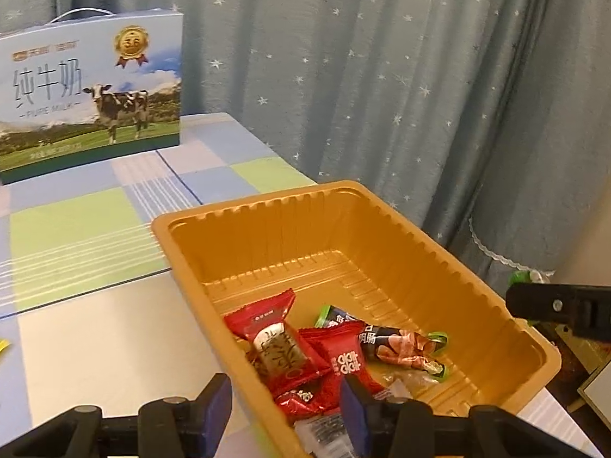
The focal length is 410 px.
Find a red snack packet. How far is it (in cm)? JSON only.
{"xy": [290, 363], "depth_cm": 25.9}
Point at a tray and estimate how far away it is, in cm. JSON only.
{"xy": [332, 242], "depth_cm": 41.5}
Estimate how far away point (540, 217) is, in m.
1.054
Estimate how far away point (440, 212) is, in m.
1.380
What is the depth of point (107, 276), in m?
0.349
